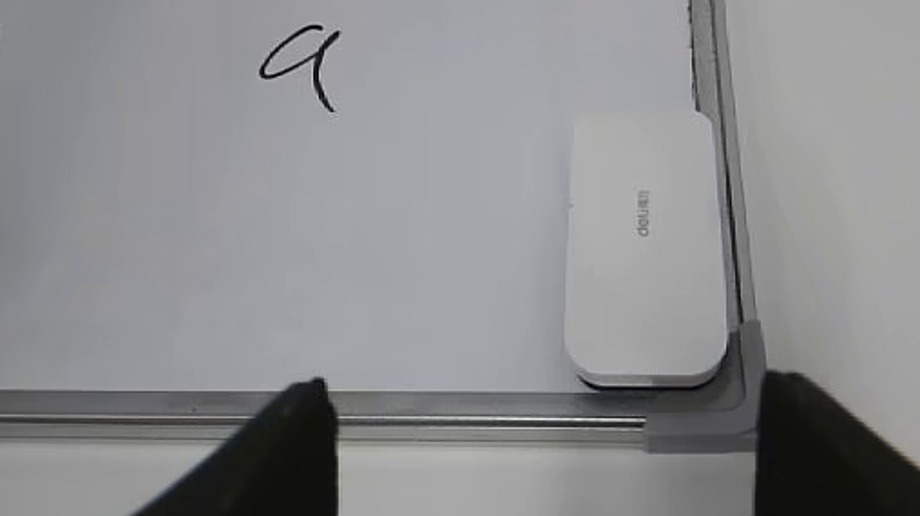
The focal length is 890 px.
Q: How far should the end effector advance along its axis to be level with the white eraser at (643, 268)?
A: 0.206 m.
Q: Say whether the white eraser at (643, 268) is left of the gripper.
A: Nope.
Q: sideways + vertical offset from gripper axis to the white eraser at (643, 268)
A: 0.043 m right / 0.074 m down.
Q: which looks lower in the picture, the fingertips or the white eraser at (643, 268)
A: The fingertips.
